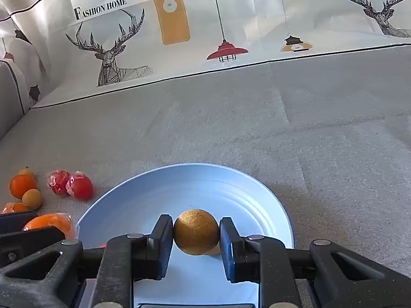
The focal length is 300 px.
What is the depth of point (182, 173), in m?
0.30
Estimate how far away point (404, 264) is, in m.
0.18
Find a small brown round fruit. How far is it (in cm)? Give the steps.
Position in the image: (196, 231)
Edge pixels: (195, 208), (197, 255)
Size in pixels = √((197 − 195)² + (255 − 208)²) = 47 px
Physical size ≈ 2.2 cm
Distance from the camera = focal length × physical size / size in pixels = 300 × 2.2 / 47 = 14.0 cm
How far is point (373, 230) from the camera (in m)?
0.22
